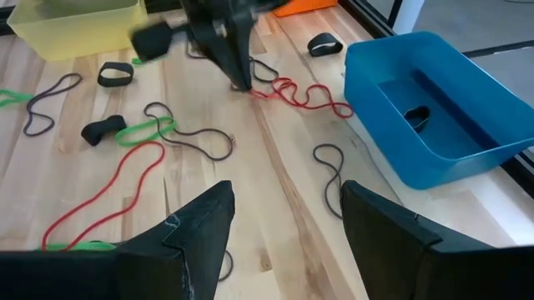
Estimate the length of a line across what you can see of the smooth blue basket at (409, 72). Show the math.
Actual size: about 13.8 cm
Edge pixels: (375, 140), (480, 69)
Size in the image = sqrt((480 - 375)^2 + (140 - 69)^2) = 127 px
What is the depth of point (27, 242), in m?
0.255
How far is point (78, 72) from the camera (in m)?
0.418
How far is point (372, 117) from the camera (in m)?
0.309
